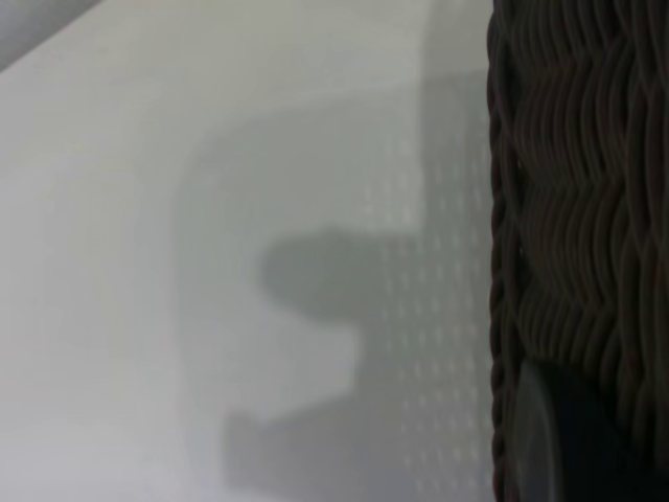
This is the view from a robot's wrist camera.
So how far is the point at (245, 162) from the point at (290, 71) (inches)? 1.5 inches
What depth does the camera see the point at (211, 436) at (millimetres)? 237 millimetres
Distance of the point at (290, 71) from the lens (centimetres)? 24.5 centimetres
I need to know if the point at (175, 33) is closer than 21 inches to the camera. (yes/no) Yes
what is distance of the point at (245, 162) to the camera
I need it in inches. 9.6 inches
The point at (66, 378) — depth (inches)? 9.5 inches
